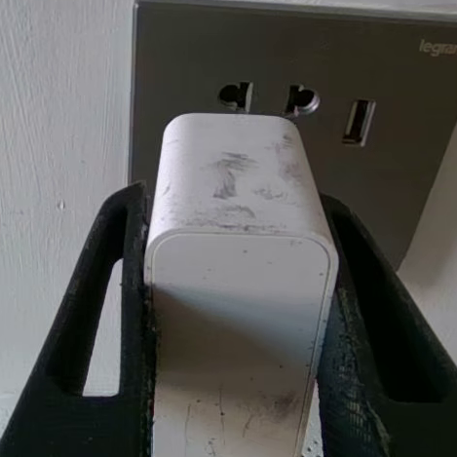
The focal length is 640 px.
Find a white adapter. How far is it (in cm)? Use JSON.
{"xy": [241, 285], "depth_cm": 9.8}
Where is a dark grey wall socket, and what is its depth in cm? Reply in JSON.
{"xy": [308, 109], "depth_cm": 16.9}
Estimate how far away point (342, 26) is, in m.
0.15
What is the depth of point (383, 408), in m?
0.08
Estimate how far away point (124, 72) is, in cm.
17.2
